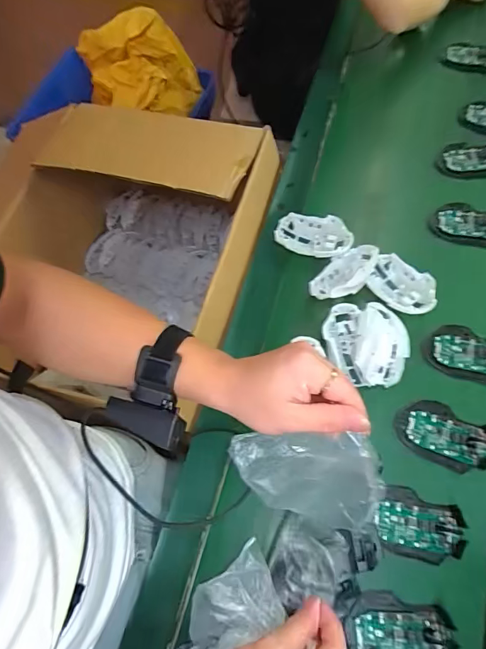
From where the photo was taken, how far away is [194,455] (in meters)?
0.57

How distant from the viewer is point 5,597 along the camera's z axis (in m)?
0.27

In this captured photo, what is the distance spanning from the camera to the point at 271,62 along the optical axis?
1.09 meters

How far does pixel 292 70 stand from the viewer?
3.546 ft

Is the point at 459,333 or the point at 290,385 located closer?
the point at 290,385

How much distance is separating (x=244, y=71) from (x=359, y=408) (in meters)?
1.10

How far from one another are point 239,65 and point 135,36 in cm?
38.2

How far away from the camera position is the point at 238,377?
1.187 feet

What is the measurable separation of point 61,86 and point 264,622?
4.834ft

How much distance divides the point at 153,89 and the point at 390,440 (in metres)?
1.21

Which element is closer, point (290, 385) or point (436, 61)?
point (290, 385)

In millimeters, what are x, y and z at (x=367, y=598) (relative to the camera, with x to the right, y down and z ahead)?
(141, 309, 477)

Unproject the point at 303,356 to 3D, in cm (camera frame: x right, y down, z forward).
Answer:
(4.9, 2.6, 34.1)

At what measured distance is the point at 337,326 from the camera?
23.00 inches

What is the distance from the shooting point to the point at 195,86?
1419 millimetres

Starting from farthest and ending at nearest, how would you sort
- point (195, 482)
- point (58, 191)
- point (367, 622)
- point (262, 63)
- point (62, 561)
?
point (262, 63) > point (58, 191) > point (195, 482) > point (367, 622) > point (62, 561)

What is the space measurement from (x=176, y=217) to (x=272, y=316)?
0.33 meters

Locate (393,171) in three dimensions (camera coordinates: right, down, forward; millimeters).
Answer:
(317, -322, 888)

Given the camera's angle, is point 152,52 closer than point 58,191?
No

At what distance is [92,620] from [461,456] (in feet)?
1.45

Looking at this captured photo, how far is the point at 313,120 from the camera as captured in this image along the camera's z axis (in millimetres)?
763

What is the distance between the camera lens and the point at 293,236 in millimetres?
663

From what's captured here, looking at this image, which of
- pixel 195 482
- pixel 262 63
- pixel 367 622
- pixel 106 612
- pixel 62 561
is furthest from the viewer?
pixel 262 63
